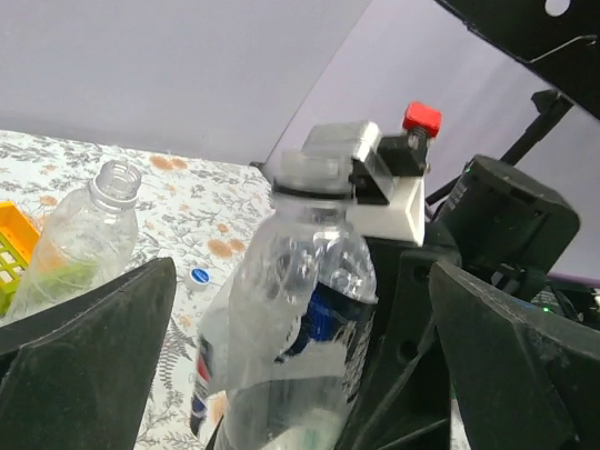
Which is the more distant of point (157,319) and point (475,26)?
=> point (475,26)
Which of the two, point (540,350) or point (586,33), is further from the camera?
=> point (586,33)
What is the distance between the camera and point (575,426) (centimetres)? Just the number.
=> 7.0
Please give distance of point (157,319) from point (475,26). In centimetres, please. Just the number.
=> 44.1
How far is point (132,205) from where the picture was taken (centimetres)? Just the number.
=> 31.0
